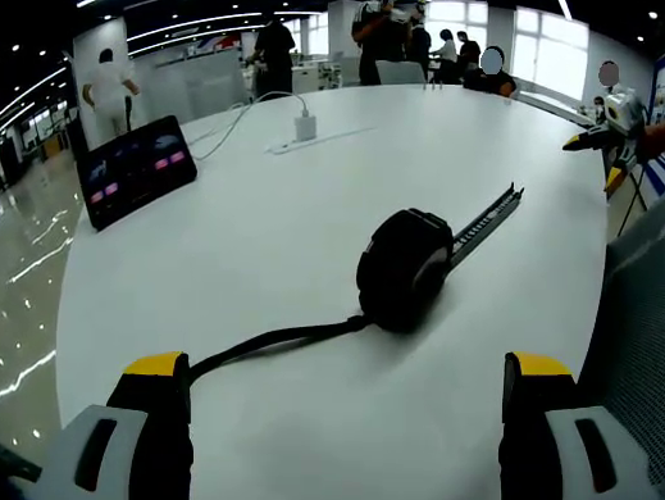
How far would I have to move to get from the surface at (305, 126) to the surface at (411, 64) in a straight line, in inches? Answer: My estimate is 52.9 in.
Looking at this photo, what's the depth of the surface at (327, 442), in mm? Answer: That's 152 mm.
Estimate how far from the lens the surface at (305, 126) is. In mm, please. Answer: Its depth is about 531 mm.
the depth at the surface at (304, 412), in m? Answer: It's 0.170 m away.
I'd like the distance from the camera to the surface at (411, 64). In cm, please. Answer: Close to 136.4 cm.
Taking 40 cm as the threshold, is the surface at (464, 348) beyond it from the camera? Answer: Nope
